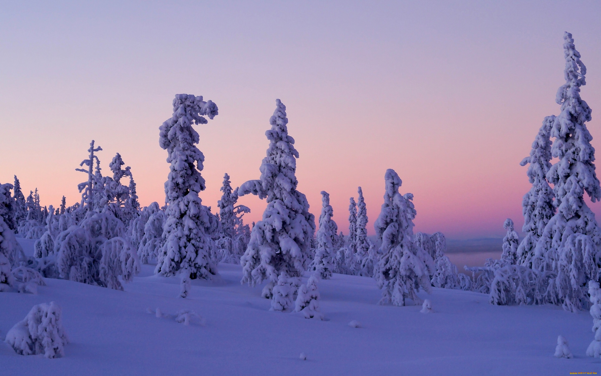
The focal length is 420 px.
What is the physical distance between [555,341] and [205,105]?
69.0ft

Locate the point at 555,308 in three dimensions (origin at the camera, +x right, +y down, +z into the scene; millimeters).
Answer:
(12997, 6145, 21438)

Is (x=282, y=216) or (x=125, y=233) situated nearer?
(x=125, y=233)

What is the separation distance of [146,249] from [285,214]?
17.5 m

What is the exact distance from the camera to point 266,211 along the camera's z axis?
23.6 m

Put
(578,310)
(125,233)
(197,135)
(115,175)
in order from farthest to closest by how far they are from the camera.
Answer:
(115,175)
(197,135)
(578,310)
(125,233)

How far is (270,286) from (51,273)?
11631 mm

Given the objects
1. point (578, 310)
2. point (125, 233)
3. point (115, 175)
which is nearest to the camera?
point (125, 233)

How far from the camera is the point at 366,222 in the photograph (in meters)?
58.9

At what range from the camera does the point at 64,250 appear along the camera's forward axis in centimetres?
1398

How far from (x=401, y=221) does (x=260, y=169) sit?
27.2 feet

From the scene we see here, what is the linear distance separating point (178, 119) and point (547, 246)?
884 inches

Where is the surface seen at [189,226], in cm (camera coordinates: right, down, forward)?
(-665, 231, 2531)

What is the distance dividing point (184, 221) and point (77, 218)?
7110mm

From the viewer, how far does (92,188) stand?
30.6 meters

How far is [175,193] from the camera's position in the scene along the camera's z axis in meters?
25.9

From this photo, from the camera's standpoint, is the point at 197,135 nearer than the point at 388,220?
No

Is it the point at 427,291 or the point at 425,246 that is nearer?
the point at 427,291

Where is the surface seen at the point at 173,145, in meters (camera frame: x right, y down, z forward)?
(-7.97, -2.64, 26.48)

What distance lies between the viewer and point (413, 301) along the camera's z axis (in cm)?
2198

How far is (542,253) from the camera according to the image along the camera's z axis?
22.8 meters

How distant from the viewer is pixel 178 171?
25.9 metres

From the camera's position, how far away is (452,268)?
4419 centimetres
